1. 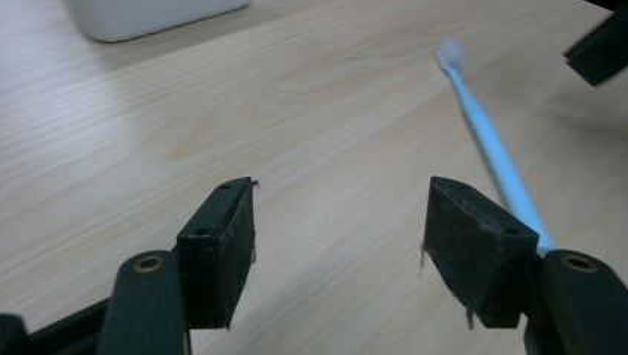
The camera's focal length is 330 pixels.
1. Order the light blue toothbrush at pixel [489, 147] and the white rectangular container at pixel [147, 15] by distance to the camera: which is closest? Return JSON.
{"result": "light blue toothbrush"}
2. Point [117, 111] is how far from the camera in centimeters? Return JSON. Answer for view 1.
{"result_cm": 19.5}
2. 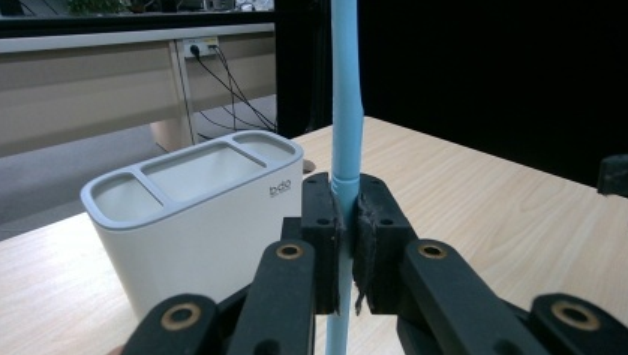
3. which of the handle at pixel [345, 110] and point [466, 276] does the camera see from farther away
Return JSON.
{"result": "handle at pixel [345, 110]"}
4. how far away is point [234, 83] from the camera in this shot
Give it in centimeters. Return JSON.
{"result_cm": 168.5}
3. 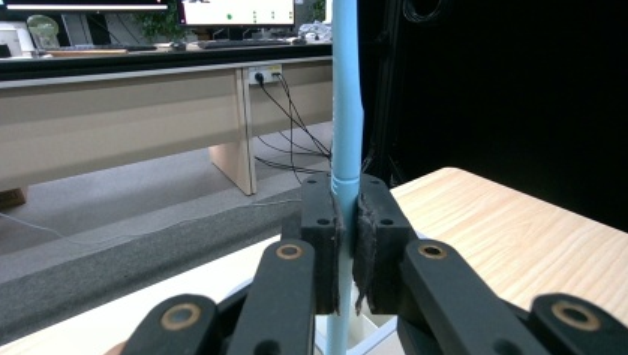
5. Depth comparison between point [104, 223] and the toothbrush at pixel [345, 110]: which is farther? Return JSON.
{"result": "point [104, 223]"}
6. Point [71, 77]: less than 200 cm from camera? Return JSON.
{"result": true}
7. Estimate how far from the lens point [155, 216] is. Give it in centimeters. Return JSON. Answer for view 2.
{"result_cm": 18.6}
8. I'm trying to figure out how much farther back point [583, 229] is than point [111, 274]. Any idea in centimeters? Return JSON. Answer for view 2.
{"result_cm": 6.2}
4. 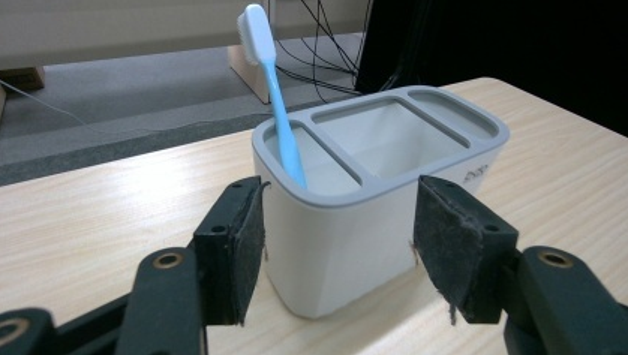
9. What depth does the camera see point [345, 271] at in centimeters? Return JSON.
{"result_cm": 18.0}
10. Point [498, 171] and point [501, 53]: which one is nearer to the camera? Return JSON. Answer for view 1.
{"result": "point [498, 171]"}
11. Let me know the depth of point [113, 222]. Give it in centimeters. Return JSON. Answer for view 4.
{"result_cm": 26.1}
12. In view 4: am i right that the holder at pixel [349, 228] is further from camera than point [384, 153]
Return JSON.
{"result": false}
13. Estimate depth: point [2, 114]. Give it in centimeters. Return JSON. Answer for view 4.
{"result_cm": 150.1}
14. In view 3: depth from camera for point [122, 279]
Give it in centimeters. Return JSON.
{"result_cm": 124.8}
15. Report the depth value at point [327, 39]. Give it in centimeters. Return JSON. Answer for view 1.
{"result_cm": 27.5}
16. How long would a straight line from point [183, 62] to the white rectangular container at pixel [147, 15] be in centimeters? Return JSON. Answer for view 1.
{"result_cm": 4.7}
